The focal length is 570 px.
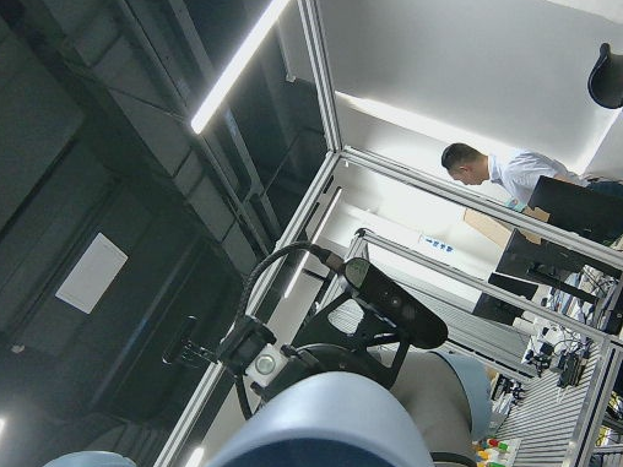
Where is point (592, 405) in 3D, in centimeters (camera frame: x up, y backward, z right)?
(-50.1, -162.1, 82.1)

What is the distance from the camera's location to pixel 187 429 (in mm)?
1374

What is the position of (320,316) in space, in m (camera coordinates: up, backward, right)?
(-0.063, -0.428, 0.007)

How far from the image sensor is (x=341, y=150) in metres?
1.536

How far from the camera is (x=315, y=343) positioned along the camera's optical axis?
419mm

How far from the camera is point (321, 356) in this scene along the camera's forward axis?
1.326 ft

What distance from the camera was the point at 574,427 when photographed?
1.659 meters

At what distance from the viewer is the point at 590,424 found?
160.6 centimetres

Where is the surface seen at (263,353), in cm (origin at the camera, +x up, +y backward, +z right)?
(-9.2, -43.9, -3.7)

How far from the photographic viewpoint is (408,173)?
1.488m

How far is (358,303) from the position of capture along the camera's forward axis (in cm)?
42.4

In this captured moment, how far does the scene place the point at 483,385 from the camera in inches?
21.00
